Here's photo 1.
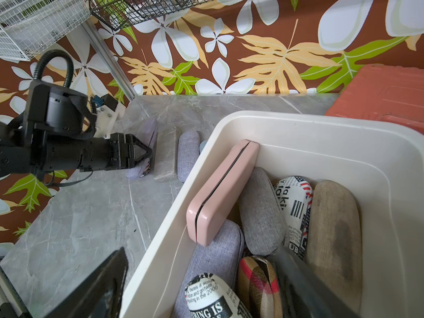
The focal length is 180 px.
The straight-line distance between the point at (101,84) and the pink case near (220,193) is 76.1 cm.
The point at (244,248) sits 26.1 cm from the camera.
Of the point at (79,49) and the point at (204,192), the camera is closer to the point at (204,192).
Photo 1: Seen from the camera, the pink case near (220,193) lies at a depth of 21.8 cm.
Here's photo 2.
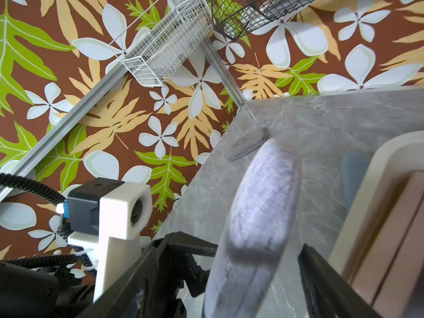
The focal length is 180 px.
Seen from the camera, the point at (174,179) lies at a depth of 74.3 cm.
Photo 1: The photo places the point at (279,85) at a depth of 55.8 cm.
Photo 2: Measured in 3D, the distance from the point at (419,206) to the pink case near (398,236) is 4.1 cm.
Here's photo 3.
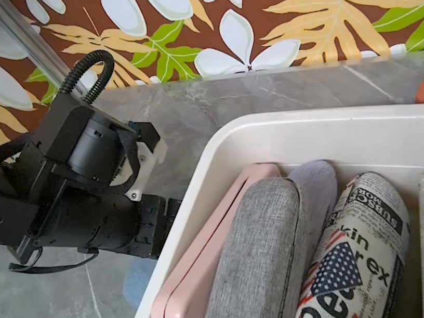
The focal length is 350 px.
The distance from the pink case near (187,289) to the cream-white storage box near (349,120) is 16.7 cm.
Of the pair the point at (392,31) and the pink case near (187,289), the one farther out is the point at (392,31).
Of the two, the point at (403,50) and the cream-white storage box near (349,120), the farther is the point at (403,50).
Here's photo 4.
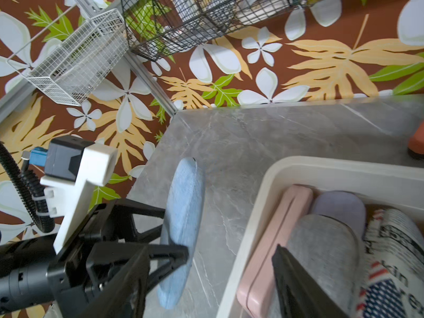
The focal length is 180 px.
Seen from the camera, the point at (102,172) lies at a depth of 14.8 cm.
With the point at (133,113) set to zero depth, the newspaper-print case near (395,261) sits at -54.8 cm.
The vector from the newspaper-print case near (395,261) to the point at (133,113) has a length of 78.8 cm.
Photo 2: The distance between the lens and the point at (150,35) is 57.2 cm.
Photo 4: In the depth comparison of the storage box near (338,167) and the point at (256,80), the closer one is the storage box near (338,167).
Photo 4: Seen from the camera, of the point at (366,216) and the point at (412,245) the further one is the point at (366,216).
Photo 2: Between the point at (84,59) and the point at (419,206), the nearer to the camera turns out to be the point at (419,206).
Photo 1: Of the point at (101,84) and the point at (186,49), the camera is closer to the point at (186,49).
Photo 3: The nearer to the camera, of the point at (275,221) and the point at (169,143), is the point at (275,221).
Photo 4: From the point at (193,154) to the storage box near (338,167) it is 45.3 cm.
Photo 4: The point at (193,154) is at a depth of 61.5 cm.
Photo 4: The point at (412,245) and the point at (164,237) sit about 25.2 cm from each other.
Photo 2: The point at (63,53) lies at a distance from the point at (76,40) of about 4.8 cm.
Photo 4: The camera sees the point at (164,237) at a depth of 18.8 cm.
